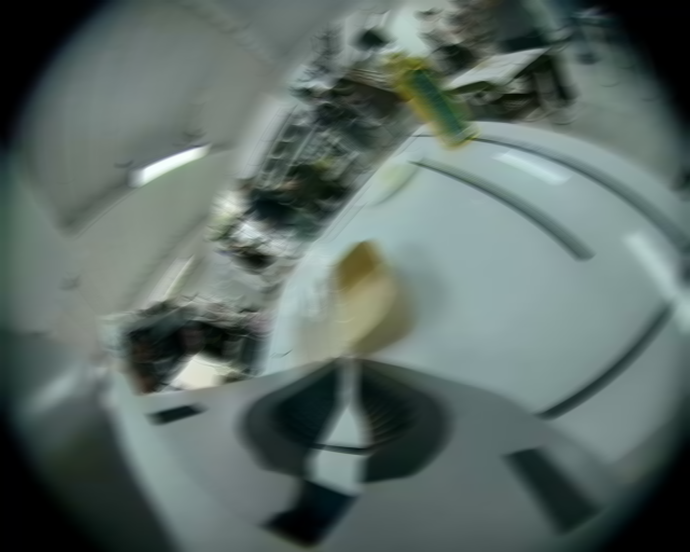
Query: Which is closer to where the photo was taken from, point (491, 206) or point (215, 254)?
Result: Point (491, 206) is nearer.
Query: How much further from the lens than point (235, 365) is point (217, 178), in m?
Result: It's 1.729m deeper.
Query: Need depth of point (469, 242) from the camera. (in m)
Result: Close to 0.124m.
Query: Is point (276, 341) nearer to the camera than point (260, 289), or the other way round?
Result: Point (276, 341), I think.
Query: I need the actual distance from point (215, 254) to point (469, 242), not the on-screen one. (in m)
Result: The distance is about 6.679m.
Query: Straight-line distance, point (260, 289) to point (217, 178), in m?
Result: I'd say 3.591m.
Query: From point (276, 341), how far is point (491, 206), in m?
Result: Roughly 0.520m.
